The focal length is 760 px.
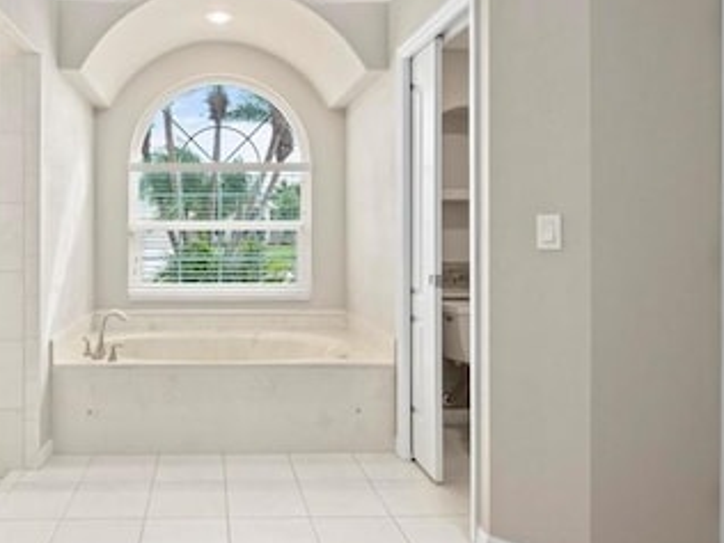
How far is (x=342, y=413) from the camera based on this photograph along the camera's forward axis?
4233 mm

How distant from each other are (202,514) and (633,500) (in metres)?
1.64

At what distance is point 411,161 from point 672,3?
1.63 meters

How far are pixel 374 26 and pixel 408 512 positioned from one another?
2.62 meters

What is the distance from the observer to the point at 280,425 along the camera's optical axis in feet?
13.7

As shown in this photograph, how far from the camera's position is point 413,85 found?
406 cm

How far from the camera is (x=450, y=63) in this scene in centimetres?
502

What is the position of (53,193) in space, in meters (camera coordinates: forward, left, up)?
(4.01, 1.72, 0.43)

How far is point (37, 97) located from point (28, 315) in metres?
1.10

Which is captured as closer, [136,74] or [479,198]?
[479,198]

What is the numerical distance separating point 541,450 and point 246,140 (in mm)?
3664

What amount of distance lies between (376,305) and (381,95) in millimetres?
1319

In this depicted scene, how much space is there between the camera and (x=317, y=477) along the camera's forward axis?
3.81 meters

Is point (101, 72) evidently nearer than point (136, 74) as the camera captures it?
Yes

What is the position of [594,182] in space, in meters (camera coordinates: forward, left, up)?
(2.68, -0.74, 0.30)

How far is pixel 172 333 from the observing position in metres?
5.35

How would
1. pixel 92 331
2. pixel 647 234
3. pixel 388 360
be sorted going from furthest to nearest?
pixel 92 331 > pixel 388 360 > pixel 647 234

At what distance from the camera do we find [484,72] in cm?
288

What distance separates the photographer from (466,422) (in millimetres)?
5176

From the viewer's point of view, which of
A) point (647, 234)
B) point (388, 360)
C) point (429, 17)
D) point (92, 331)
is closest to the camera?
point (647, 234)

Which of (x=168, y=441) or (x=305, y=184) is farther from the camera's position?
(x=305, y=184)

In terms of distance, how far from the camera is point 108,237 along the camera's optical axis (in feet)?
17.9

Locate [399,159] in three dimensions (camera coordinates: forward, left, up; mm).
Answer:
(4132, -184, 601)
